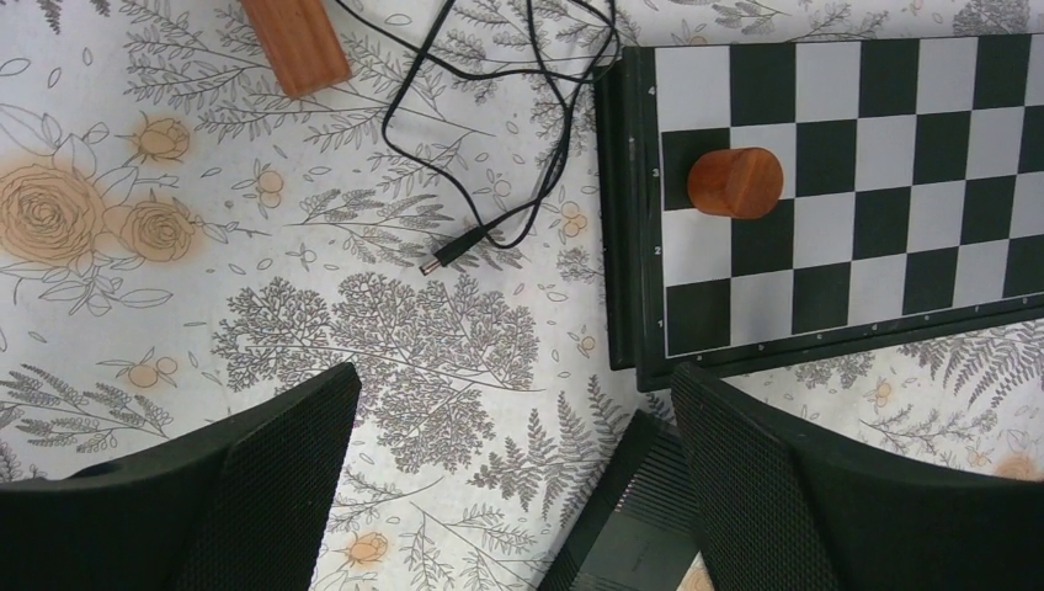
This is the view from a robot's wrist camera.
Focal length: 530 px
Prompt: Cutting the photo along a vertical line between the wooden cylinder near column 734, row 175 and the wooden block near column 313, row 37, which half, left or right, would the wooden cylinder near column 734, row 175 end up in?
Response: right

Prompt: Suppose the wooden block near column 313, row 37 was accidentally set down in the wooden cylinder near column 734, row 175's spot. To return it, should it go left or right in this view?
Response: left

